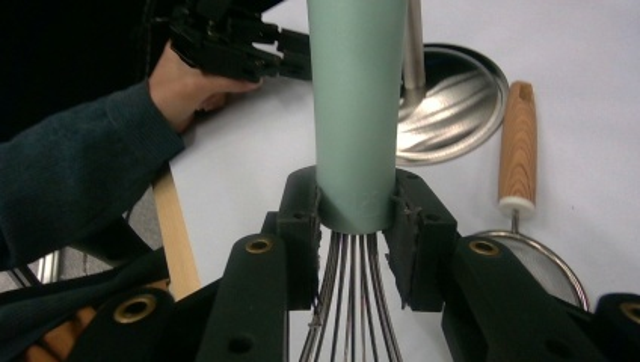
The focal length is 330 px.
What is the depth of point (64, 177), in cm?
30.8
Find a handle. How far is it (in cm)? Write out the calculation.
Location: (518, 153)
Edges: (502, 149), (536, 150)
Size in pixels = √((536 - 502)² + (150 - 149)²) = 34 px
Real size ≈ 2.1 cm
Distance = focal length · real size / size in pixels = 330 · 2.1 / 34 = 20.4 cm
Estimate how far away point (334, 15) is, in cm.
7.5
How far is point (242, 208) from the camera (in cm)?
28.9
